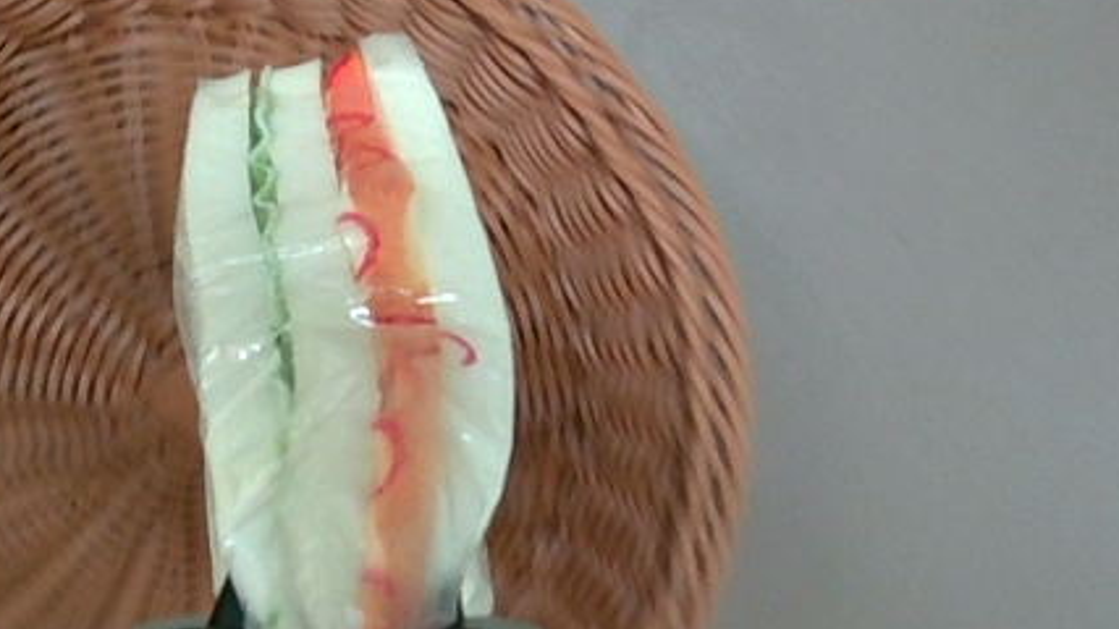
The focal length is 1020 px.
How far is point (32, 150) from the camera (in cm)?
29.0
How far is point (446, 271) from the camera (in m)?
0.160
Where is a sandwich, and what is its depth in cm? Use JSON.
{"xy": [347, 368], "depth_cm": 15.0}
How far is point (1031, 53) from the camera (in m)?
0.303
